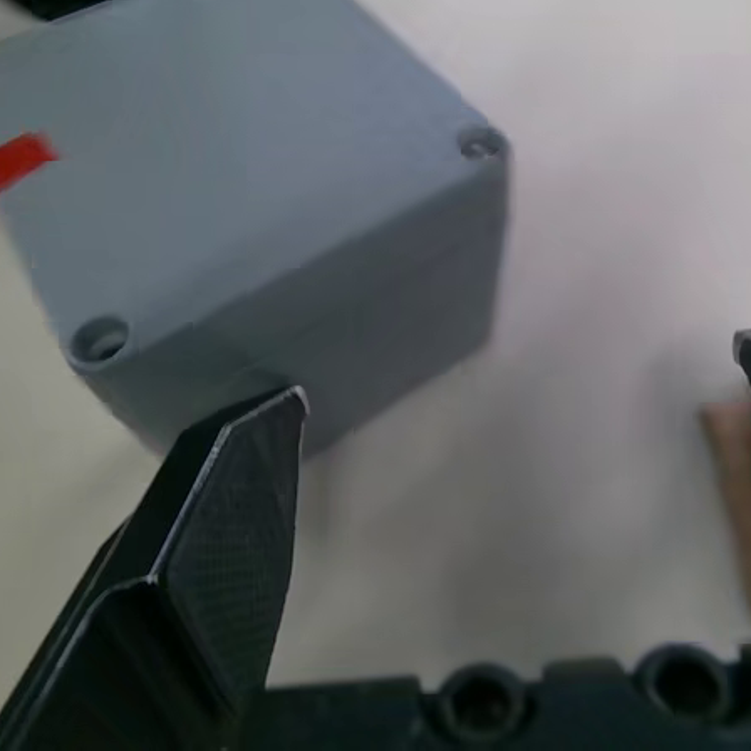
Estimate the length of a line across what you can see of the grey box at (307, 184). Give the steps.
Real span ≈ 6.6 cm
Opposite edges: (39, 295), (479, 113)
Span in the image = √((479 − 39)² + (295 − 113)²) = 476 px
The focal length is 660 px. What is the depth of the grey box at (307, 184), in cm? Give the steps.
Distance from the camera = focal length × real span ÷ span in the image = 660 × 6.6 ÷ 476 = 9.2 cm
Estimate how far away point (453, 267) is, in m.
0.109
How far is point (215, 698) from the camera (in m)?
0.066
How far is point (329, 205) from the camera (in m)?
0.090
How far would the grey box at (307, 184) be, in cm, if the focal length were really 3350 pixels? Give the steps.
Distance from the camera = focal length × real span ÷ span in the image = 3350 × 6.6 ÷ 476 = 46.4 cm
